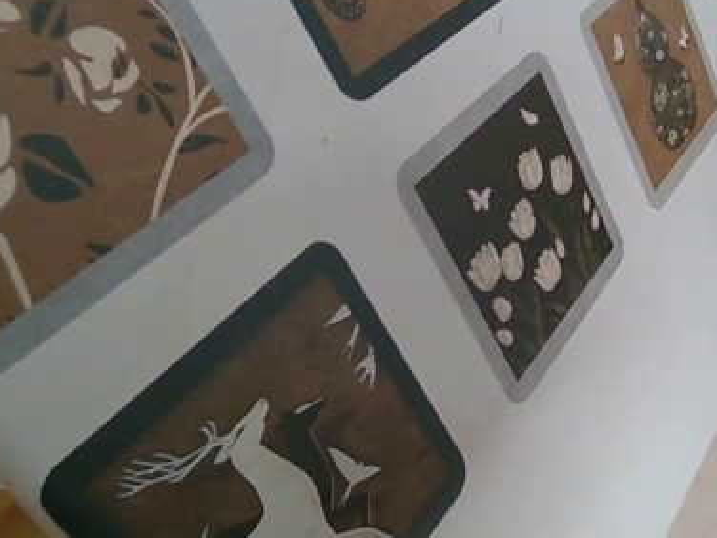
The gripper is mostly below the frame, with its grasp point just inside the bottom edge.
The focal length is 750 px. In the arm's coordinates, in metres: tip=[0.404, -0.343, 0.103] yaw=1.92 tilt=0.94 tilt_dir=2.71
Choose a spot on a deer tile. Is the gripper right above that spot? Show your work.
Deer tile: pixel (260, 487)
Going straight down, the gripper lands at: (410, 514)
Offset right in the image: about -0.025 m
Offset up in the image: about 0.006 m
Image right, in the arm's axes = (cos(yaw), sin(yaw)) = (cos(1.92), sin(1.92)) = (-0.342, 0.940)
Image up, in the arm's axes = (-sin(yaw), cos(yaw)) = (-0.940, -0.342)
Move = offset right * image right + offset up * image up = -0.025 * (-0.342, 0.940) + 0.006 * (-0.940, -0.342) = (0.003, -0.026) m
Target = tip + move = (0.404, -0.343) + (0.003, -0.026) = (0.407, -0.369) m
Length of the move = sqrt(0.003^2 + (-0.026)^2) = 0.026 m
Lined up (within 0.02 m)? 0.026 >= 0.02, so no
